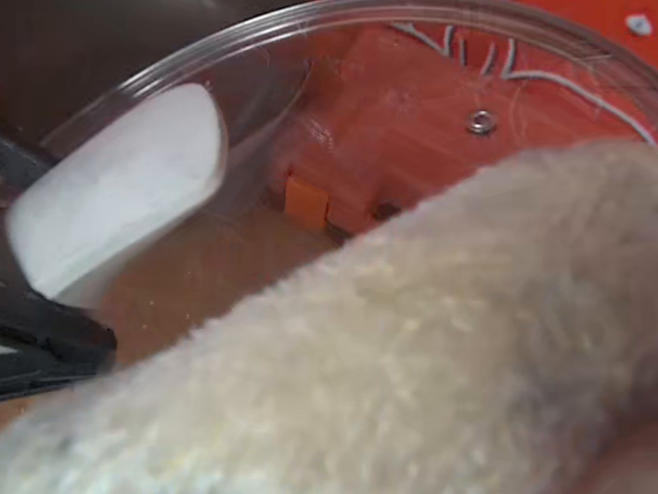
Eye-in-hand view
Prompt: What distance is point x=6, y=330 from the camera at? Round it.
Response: About 14 cm

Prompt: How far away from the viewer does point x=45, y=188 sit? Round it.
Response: About 16 cm

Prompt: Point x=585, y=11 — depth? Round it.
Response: About 50 cm

